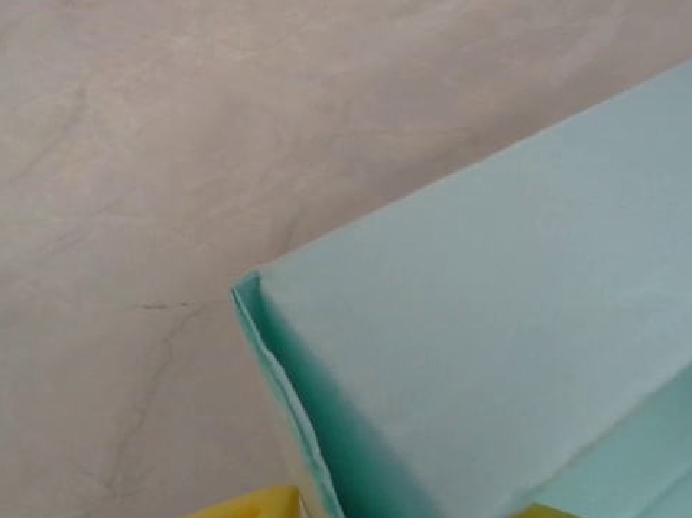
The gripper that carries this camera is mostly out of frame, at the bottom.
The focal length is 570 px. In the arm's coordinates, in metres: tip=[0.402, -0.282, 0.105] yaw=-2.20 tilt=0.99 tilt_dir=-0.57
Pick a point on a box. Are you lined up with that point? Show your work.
Box: pixel (536, 316)
Going straight down, the gripper lands at: (375, 516)
Gap right in the picture ≈ 0.029 m
Gap up in the picture ≈ 0.030 m
Picture right, in the arm's axes = (cos(yaw), sin(yaw)) = (cos(-2.20), sin(-2.20)) = (-0.589, -0.808)
Picture up, in the arm's axes = (-sin(yaw), cos(yaw)) = (0.808, -0.589)
Move = gap right × picture right + gap up × picture up = 0.029 × (-0.589, -0.808) + 0.030 × (0.808, -0.589) = (0.007, -0.041) m
Goal = tip + move = (0.402, -0.282) + (0.007, -0.041) = (0.409, -0.323) m
Distance to move = √(0.007² + (-0.041)²) = 0.042 m
Lined up (within 0.02 m)? 0.042 ≥ 0.02, so no
